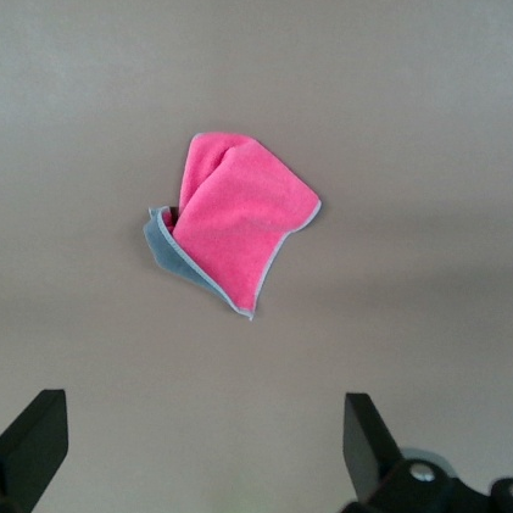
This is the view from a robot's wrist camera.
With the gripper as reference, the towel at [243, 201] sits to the right.
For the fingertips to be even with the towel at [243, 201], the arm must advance 0.364 meters.
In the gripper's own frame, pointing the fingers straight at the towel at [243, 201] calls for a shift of 0.016 meters to the right and 0.050 meters up.
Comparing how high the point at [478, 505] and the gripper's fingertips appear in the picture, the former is lower.
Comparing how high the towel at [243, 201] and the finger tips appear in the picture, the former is higher.
